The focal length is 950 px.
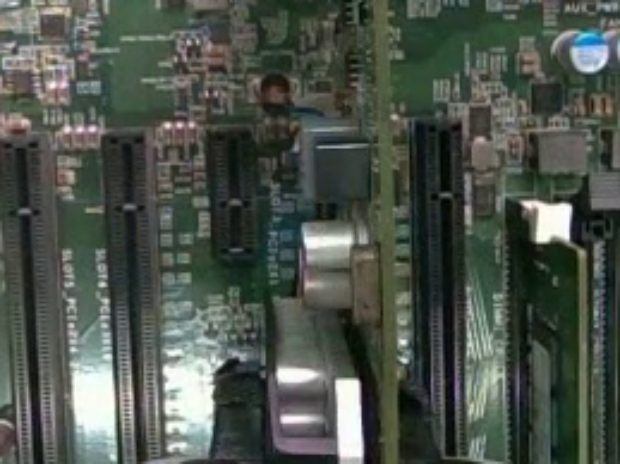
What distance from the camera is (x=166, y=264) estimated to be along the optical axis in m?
0.193

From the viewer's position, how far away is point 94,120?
18.7cm

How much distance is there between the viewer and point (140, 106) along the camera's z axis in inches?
7.36

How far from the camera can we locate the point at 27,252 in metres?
0.188

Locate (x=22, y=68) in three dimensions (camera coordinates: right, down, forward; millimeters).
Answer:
(-58, -33, 183)

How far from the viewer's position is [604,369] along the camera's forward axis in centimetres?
20.3

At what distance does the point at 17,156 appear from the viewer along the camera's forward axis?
18.3 cm

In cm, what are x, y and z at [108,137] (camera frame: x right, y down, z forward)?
(-4.0, -1.9, 18.5)

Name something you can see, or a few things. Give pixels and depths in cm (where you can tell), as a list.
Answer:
- green motherboard (101, 27): 18.3 cm
- gpu (377, 240)

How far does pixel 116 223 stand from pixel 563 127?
0.305 feet

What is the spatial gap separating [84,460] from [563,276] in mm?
103

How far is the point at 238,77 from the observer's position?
18.7 cm

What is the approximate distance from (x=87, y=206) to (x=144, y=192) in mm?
12

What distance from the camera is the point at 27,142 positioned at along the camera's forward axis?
0.182m

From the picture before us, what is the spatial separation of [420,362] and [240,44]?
0.242 feet
